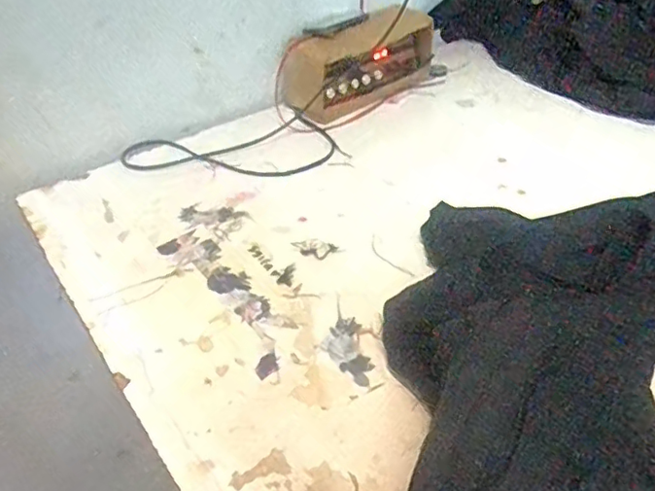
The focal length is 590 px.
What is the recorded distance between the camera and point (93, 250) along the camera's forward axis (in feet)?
1.755

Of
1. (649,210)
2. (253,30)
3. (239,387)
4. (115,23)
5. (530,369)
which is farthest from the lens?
(253,30)

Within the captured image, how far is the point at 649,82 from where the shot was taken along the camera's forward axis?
0.675m

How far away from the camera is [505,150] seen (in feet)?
2.049

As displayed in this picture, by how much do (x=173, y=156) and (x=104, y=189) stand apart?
3.49 inches

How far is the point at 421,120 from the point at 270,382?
38.4cm

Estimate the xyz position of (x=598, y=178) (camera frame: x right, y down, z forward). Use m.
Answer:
(0.265, -0.066, 0.584)

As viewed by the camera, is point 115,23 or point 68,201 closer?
point 115,23

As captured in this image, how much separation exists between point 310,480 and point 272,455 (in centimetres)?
3.0

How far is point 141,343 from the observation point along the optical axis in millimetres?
450

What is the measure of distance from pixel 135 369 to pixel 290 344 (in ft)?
0.375

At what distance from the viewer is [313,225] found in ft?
1.802

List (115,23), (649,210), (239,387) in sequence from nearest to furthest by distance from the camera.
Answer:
(239,387)
(649,210)
(115,23)

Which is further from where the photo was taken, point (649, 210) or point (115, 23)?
point (115, 23)

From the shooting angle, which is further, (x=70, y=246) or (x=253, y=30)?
(x=253, y=30)

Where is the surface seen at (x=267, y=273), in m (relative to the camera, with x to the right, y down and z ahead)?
(-0.050, 0.024, 0.496)

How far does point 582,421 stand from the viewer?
12.96 inches

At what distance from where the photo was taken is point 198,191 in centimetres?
59.2

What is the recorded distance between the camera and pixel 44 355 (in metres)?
0.721

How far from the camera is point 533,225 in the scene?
46.7 centimetres

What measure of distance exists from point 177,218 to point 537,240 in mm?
325

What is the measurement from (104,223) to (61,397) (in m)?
0.317

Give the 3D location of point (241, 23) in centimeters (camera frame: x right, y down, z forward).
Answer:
(-9.5, -24.5, 65.5)
